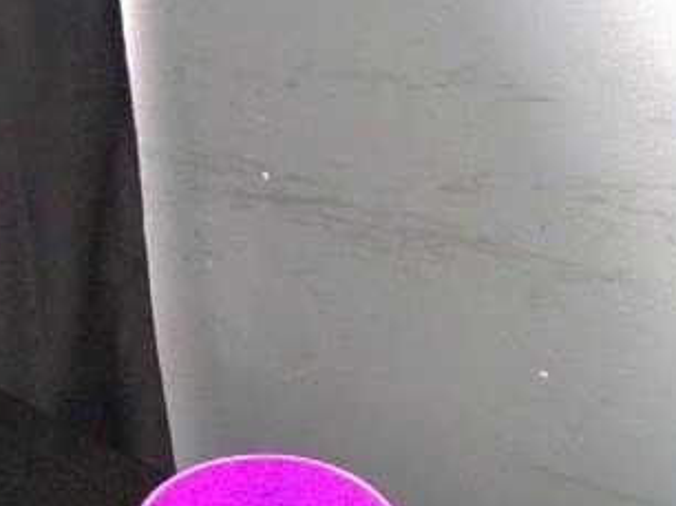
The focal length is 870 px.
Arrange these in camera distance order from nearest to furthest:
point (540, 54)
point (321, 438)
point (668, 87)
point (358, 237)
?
point (668, 87), point (540, 54), point (358, 237), point (321, 438)

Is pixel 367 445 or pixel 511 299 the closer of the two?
pixel 511 299

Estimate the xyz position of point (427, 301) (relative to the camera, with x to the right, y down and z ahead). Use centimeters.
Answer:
(8.1, 4.6, 83.3)

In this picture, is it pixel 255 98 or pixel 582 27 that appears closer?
pixel 582 27

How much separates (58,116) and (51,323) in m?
0.241

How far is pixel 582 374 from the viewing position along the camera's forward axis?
0.758m

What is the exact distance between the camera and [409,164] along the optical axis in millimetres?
816

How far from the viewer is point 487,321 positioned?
0.802 meters

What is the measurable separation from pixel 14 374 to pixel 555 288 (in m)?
0.610

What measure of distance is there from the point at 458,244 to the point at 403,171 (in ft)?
0.277

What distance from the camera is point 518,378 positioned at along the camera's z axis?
2.602 ft

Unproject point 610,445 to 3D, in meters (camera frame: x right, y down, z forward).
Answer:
(0.224, 0.161, 0.756)

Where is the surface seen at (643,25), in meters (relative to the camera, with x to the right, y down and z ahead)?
(0.221, -0.166, 0.678)

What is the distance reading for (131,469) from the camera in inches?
25.88

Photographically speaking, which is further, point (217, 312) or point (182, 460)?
point (182, 460)

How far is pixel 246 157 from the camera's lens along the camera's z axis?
934mm

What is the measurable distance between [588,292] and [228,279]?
408 millimetres

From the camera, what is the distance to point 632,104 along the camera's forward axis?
27.33 inches

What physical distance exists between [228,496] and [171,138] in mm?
873

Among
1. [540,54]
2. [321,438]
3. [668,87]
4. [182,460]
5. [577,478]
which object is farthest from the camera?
[182,460]

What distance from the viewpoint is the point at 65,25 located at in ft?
3.034

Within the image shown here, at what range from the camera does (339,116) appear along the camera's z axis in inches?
33.47

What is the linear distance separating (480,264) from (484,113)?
0.131 meters
